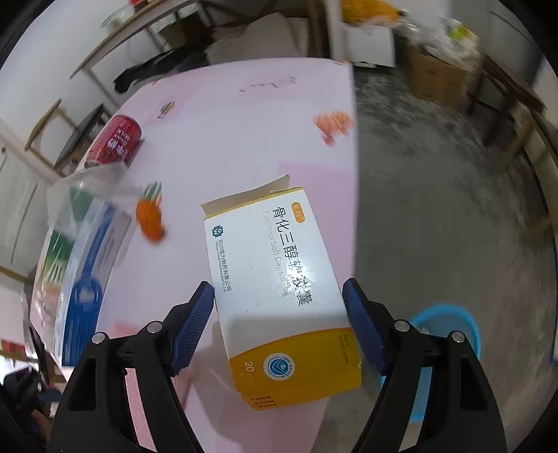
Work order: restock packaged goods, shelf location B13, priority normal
Input: Compute the depth of the red can @ column 115, row 143 in camera coordinates. Use a full sentence.
Output: The camera is separated from the red can @ column 115, row 143 by 22.1 cm.
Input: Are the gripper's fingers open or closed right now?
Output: The fingers are partly open, with a white package between them.
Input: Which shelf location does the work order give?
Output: The work order gives shelf location B13.
Input: The point at column 247, row 92 from the red can @ column 115, row 143, distance? Use a full sentence.
Output: Measured point to point, the point at column 247, row 92 and the red can @ column 115, row 143 are 20.2 cm apart.
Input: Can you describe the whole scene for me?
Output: Two dark gripper fingers are around a white package with black writing and an orange band at the bottom, above a long white table. Other items, including a red can-shaped object and a small orange object, are on the left side of the table. A grey floor with a round blue object on it is to the right, and there is furniture in the background.
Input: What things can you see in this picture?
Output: I can see two dark gripper fingers, a white package with black writing and an orange band, a red can-shaped object, a small orange object, a blue and white package, a white table, a round blue object on the floor and some furniture.
